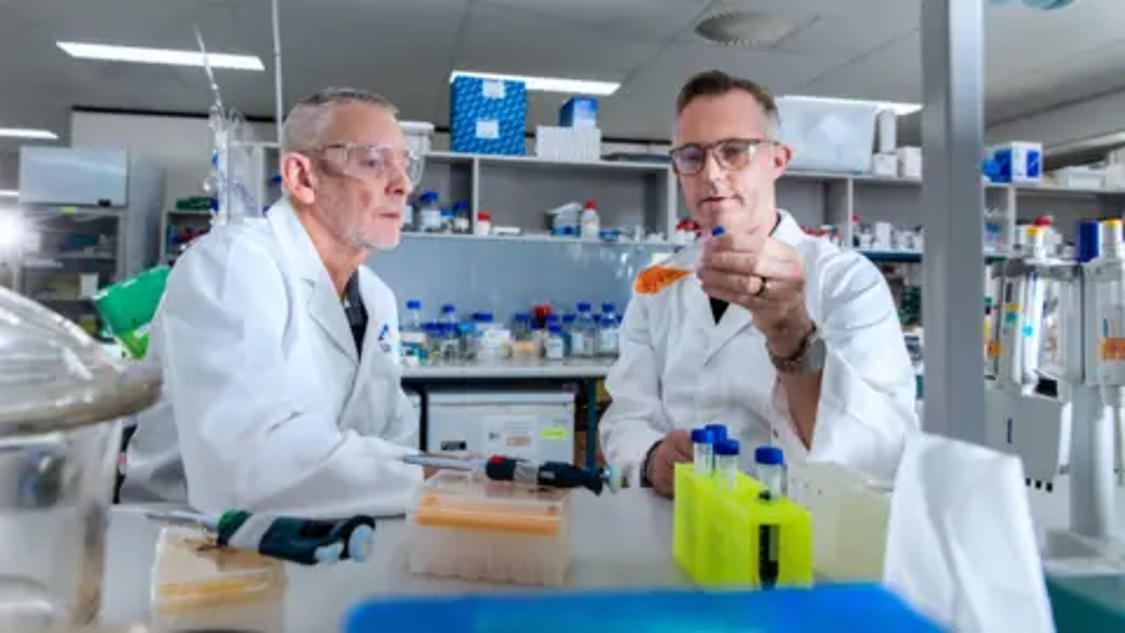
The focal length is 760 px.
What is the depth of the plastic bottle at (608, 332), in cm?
418.0
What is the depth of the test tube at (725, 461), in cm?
78.4
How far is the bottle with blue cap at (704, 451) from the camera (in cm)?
83.9
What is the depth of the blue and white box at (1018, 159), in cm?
429.7
